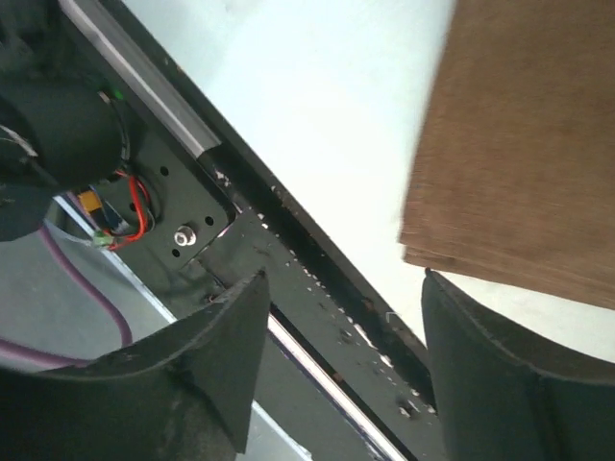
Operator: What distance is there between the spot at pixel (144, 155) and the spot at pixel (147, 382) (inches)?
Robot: 8.8
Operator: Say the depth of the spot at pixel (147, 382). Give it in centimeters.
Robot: 6.1
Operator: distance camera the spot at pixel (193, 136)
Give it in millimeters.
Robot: 254
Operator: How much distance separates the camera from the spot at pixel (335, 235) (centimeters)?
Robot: 24.9
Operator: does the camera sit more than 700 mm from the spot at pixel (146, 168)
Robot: No
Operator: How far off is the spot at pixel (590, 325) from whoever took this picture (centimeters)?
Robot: 21.3
